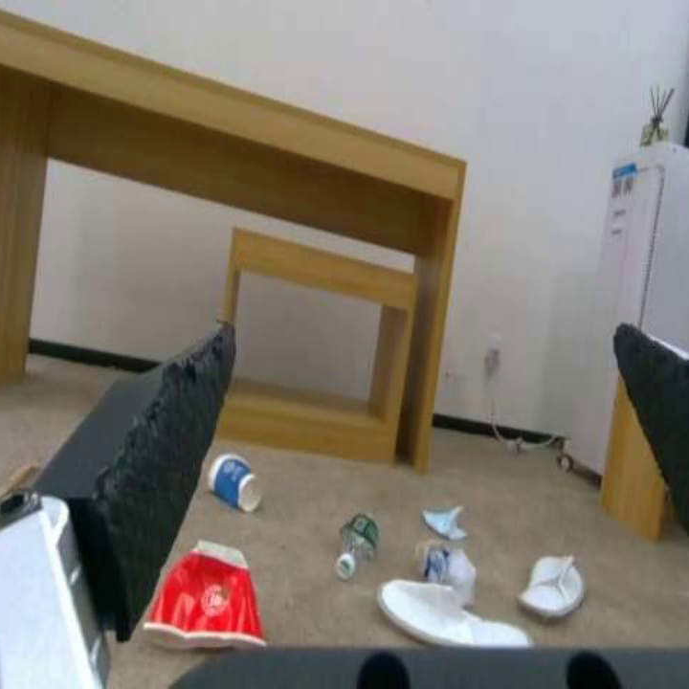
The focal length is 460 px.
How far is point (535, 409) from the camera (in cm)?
239.2
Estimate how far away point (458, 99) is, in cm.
220.0
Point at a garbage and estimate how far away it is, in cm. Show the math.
Position in the image: (231, 479)
Opposite edges: (212, 464), (260, 497)
Span in pixels = √((260 - 212)² + (497 - 464)²) = 58 px
True span ≈ 13.3 cm
Depth = focal length · true span / span in pixels = 460 · 13.3 / 58 = 105.5 cm
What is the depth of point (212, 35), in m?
1.937
